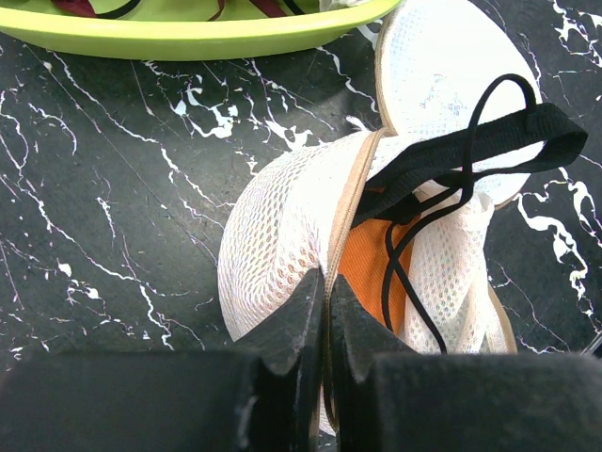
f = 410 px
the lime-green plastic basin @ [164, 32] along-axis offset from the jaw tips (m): 0.112
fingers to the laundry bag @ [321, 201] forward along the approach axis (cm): 2.1
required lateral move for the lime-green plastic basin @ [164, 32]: left
